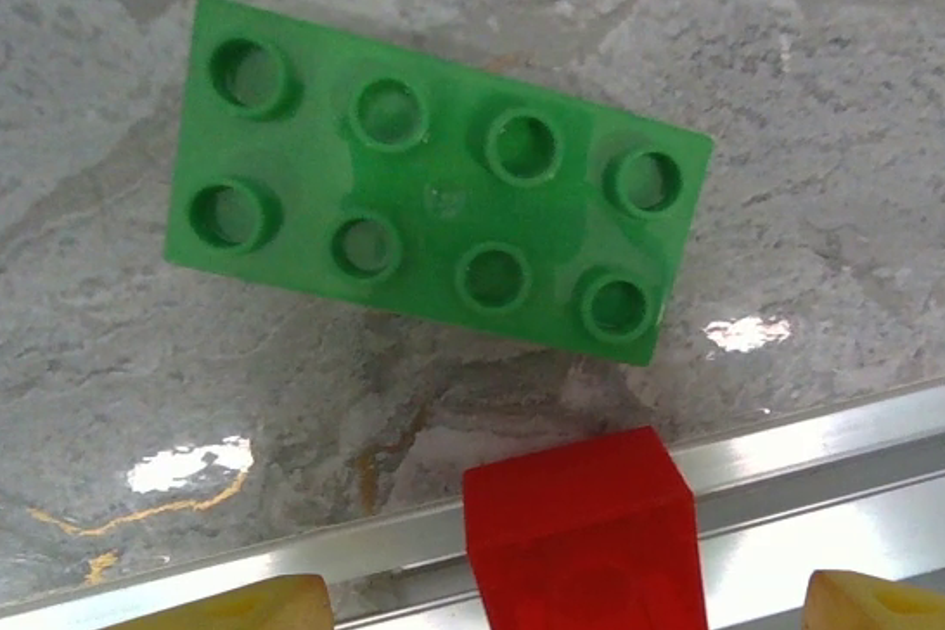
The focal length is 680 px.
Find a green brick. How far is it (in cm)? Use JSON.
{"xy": [359, 170], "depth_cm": 8.2}
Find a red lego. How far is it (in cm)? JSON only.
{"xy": [582, 535], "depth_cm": 9.4}
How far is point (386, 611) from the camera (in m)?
0.120
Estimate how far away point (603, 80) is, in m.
0.101
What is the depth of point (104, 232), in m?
0.098
